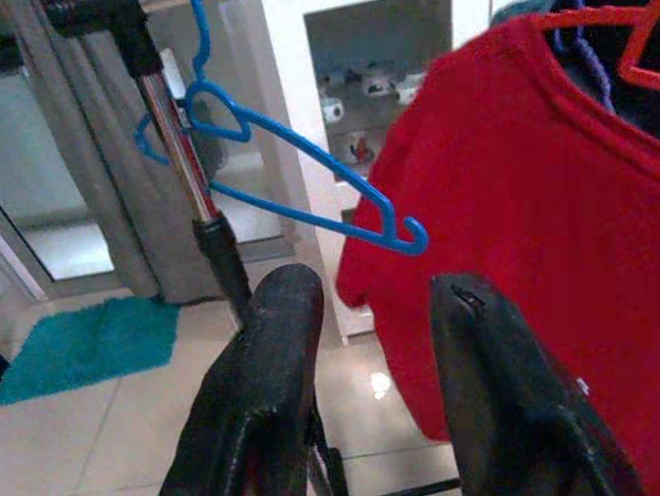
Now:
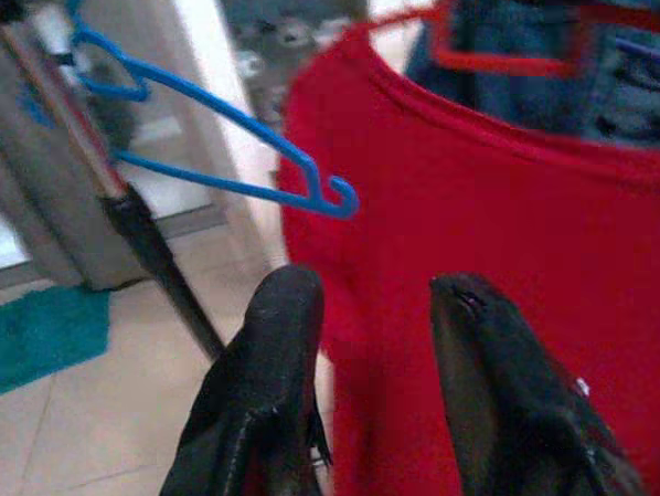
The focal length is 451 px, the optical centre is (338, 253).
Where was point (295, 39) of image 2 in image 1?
[378, 89]
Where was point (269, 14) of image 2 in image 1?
[357, 66]
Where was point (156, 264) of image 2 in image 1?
[231, 285]
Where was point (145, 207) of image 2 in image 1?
[230, 232]
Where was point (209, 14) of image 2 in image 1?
[302, 65]
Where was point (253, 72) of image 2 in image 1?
[336, 117]
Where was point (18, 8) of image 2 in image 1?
[157, 63]
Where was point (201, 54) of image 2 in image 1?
[291, 99]
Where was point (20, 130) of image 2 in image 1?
[126, 155]
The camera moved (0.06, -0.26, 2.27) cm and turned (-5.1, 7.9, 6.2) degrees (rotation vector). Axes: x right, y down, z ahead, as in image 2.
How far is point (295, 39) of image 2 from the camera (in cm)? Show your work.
Match in image 1: (378, 89)
Lens distortion: small
Without the rotation = (378, 89) rotated by (5.1, -7.9, -6.2) degrees = (295, 42)
Parallax in y = 42 - 39 = 3 px, too small to triangulate
Estimated depth ≈ 88.7 cm
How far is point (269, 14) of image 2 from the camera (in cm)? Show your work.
Match in image 1: (357, 66)
Lens distortion: small
Without the rotation = (357, 66) rotated by (5.1, -7.9, -6.2) degrees = (271, 18)
Parallax in y = 18 - 14 = 4 px, too small to triangulate
Estimated depth ≈ 85.3 cm
